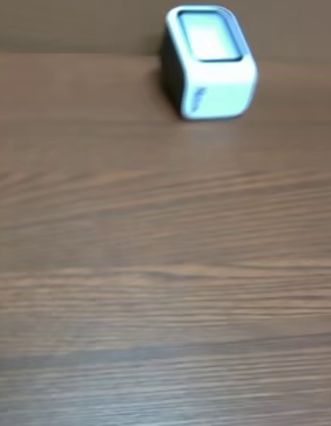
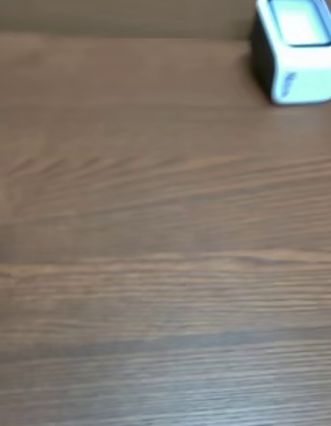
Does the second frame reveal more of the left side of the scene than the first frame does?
yes

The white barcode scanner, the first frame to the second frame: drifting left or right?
right

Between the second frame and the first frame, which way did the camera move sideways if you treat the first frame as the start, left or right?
left

